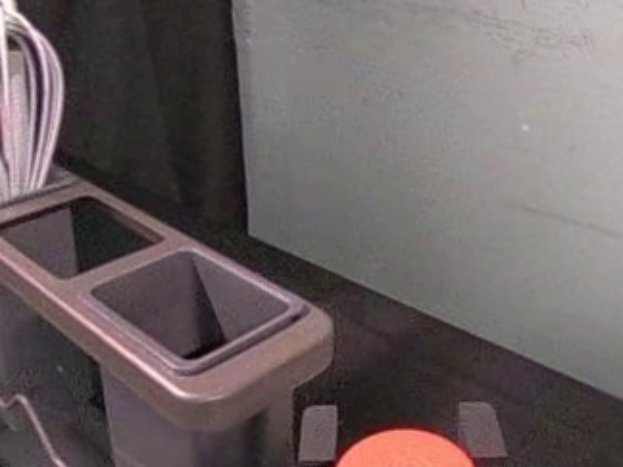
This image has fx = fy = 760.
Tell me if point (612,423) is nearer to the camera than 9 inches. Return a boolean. false
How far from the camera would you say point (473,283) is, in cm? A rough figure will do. 90 centimetres
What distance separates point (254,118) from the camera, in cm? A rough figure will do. 105 centimetres
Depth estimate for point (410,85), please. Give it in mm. 851 millimetres
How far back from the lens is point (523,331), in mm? 877 millimetres
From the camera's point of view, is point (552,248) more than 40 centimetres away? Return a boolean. true
